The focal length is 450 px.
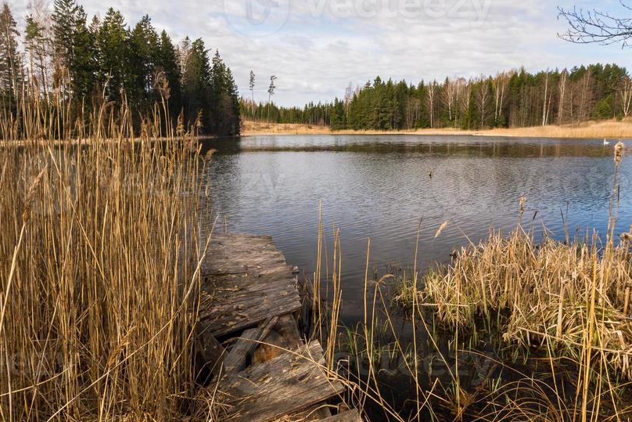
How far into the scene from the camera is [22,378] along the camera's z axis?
8.50 feet

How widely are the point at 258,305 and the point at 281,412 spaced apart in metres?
1.83

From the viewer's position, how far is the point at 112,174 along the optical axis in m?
3.01

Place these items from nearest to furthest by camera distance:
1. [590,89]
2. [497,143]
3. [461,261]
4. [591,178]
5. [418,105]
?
[461,261] < [591,178] < [497,143] < [590,89] < [418,105]

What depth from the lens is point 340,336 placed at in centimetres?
572

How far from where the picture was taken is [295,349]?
4051mm

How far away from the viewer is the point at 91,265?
9.47ft

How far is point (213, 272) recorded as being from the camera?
593 cm

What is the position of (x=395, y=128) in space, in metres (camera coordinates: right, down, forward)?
(14.05, -14.80, 80.01)

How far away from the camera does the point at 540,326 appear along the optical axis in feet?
17.8

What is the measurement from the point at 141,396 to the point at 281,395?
3.27 ft

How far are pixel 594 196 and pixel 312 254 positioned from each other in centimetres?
1088

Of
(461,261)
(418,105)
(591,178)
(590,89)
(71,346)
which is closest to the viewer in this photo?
(71,346)

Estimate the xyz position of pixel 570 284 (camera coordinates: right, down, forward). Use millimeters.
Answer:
(3078, 888, 5487)

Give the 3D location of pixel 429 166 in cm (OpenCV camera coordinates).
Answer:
(586, -233, 2344)

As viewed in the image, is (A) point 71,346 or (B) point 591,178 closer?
(A) point 71,346

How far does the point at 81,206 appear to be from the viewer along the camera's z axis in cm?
282

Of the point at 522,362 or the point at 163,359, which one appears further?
the point at 522,362

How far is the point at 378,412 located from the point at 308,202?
10.6 meters

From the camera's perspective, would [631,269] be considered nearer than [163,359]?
No

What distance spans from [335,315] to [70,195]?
7.23 ft

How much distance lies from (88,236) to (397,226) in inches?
365

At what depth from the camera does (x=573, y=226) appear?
1085cm
